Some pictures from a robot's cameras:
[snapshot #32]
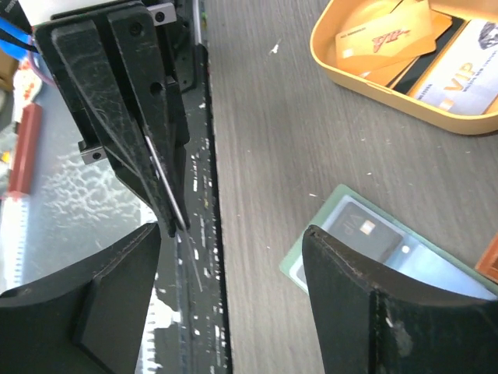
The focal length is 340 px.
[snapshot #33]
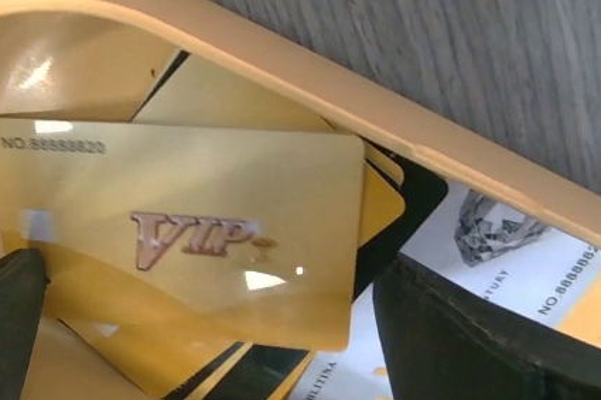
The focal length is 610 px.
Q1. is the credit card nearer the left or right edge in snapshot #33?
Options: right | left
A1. left

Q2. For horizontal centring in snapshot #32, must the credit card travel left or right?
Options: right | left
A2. left

